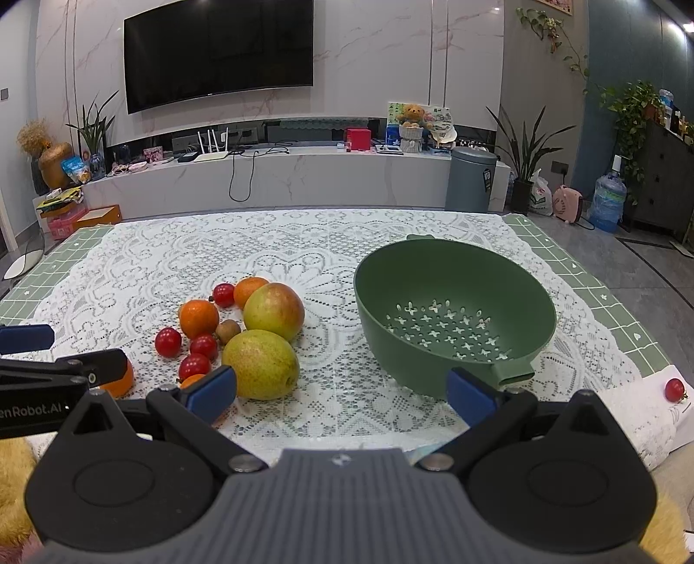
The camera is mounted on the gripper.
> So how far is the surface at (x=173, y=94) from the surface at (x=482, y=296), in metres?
2.067
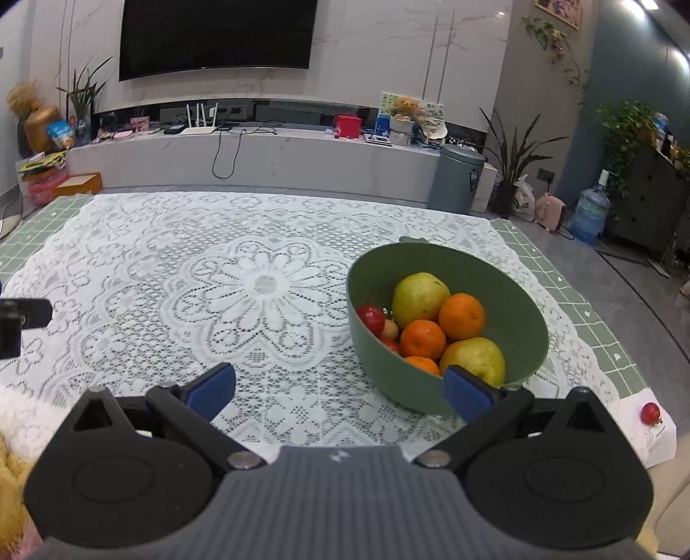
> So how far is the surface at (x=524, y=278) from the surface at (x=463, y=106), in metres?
1.754
